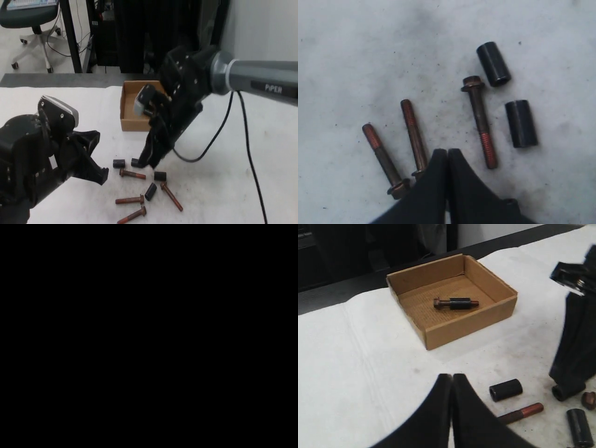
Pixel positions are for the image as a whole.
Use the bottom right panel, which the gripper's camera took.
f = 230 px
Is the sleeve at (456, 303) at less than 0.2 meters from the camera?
no
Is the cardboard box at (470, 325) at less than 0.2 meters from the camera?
no
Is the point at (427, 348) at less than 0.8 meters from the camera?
yes
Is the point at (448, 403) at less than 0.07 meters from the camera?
no
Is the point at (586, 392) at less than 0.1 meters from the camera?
no
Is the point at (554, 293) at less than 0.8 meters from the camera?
yes
